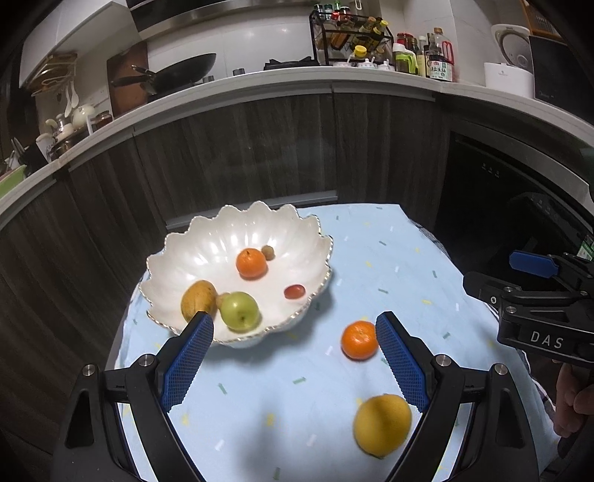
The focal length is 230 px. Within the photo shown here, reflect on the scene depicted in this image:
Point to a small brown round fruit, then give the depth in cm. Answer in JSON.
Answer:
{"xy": [267, 252], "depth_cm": 37.8}

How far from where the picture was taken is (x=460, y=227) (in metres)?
0.63

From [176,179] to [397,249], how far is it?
62.4 centimetres

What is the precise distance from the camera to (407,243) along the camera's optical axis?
380 mm

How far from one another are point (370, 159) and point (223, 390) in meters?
0.69

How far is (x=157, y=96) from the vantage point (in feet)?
1.92

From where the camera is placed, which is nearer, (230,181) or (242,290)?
(242,290)

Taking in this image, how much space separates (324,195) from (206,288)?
512mm

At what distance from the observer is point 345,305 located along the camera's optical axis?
303 mm

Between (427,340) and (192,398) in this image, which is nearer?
(192,398)

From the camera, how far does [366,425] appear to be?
14.3 centimetres

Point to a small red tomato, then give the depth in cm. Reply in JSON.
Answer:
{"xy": [294, 291], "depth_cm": 30.5}

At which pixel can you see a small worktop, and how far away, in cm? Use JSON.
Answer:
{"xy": [371, 259], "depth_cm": 36.6}

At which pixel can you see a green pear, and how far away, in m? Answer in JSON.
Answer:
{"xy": [240, 310], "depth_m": 0.258}

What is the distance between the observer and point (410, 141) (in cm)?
60.4

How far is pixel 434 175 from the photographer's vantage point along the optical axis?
2.243 feet

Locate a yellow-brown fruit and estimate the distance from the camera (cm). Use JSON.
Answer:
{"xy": [197, 299], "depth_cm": 27.9}

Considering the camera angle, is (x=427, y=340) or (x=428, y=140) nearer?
(x=427, y=340)

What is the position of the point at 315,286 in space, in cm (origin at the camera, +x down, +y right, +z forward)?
(4.3, 2.6, 28.3)

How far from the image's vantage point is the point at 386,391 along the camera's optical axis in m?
0.20

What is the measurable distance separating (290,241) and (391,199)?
51.8 cm

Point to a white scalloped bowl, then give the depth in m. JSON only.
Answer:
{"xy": [208, 237], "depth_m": 0.399}

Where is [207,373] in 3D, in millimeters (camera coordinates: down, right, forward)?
(148, -106, 236)
